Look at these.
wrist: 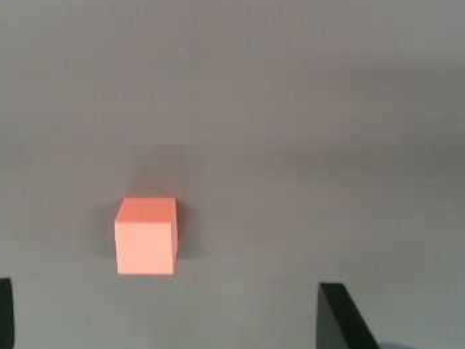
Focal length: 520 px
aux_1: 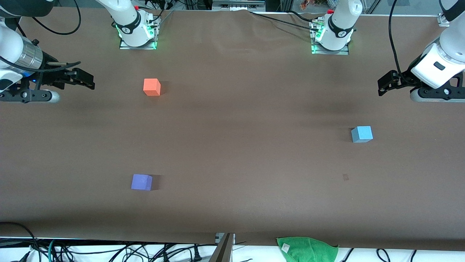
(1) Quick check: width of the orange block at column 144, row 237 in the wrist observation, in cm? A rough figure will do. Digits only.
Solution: 7
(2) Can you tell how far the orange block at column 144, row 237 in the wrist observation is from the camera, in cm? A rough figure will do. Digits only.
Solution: 55
